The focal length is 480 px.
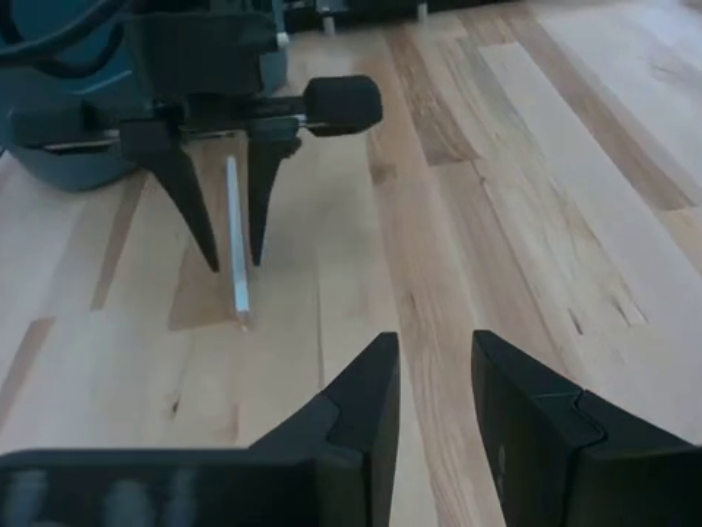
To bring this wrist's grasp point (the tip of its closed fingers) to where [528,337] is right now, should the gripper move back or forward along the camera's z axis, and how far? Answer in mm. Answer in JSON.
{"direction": "forward", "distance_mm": 139}

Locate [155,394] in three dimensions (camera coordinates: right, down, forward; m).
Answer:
(-0.102, 0.069, 0.258)

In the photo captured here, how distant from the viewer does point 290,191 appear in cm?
36.0

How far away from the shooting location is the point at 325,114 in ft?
0.87

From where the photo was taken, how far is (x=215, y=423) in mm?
242

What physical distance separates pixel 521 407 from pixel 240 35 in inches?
7.53

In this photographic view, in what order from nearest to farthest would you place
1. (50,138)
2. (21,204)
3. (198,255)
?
(50,138)
(198,255)
(21,204)

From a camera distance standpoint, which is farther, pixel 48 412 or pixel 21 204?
pixel 21 204

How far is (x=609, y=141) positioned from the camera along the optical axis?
350 mm

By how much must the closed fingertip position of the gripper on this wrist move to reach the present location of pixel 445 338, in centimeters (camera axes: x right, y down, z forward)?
(3.2, 2.2, 14.7)

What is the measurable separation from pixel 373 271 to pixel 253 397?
3.99 inches

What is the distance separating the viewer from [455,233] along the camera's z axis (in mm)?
307

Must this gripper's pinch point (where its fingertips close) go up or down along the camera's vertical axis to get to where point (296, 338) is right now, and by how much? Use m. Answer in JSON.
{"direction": "down", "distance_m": 0.023}

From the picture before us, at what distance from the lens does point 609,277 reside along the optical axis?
0.871 feet

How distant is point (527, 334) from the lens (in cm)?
24.8

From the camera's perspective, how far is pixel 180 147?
0.839ft

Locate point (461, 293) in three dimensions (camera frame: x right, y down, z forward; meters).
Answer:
(0.065, 0.017, 0.273)

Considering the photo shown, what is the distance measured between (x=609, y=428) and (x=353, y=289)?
0.23m

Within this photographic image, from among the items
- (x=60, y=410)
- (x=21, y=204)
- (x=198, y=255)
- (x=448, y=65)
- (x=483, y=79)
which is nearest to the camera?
(x=60, y=410)

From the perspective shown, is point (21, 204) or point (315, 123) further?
point (21, 204)

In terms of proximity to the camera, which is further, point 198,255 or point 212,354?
point 198,255

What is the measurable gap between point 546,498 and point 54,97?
370 mm

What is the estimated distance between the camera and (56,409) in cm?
26.1

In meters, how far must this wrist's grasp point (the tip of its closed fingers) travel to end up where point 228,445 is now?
0.16

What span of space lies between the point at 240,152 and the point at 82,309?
0.562ft

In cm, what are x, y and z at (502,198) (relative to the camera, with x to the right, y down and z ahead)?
(10.6, -4.5, 32.4)
